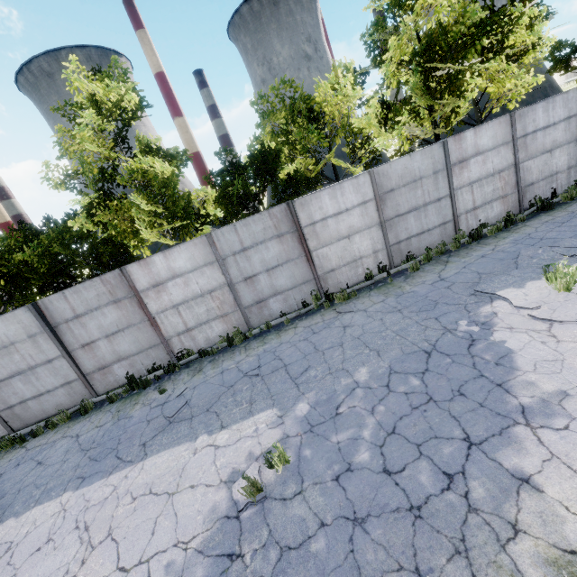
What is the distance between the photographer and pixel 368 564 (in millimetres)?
3354

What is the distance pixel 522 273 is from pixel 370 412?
581cm

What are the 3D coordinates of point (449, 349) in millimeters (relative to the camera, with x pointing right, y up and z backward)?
(3382, -1279, -6062)

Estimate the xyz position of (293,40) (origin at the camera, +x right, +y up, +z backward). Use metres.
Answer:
(1.15, 57.47, -66.75)

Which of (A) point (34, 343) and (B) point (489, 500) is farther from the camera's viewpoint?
(A) point (34, 343)

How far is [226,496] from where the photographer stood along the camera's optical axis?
4.80 m

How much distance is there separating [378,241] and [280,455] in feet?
26.2

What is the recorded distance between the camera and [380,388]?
5762mm

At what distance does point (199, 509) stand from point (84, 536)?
7.45 ft

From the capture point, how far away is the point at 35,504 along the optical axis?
6.27 m

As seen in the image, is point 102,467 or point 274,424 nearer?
point 274,424

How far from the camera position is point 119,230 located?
459 inches

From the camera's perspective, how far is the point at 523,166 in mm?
11023

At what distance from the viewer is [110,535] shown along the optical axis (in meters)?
4.91

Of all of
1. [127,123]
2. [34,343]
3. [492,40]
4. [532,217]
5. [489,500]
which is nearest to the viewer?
[489,500]

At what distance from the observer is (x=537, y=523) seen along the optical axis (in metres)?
3.16

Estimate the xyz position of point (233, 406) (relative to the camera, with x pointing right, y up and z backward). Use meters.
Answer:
(-1.33, -2.82, -6.92)

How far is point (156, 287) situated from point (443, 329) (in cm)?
853

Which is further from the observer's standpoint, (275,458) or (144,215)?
(144,215)

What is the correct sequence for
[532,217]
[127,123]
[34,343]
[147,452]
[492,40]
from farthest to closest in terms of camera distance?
[492,40] > [532,217] > [127,123] > [34,343] > [147,452]

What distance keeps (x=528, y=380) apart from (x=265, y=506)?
4.69 m

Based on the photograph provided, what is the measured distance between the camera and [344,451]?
15.7ft

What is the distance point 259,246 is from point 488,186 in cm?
898
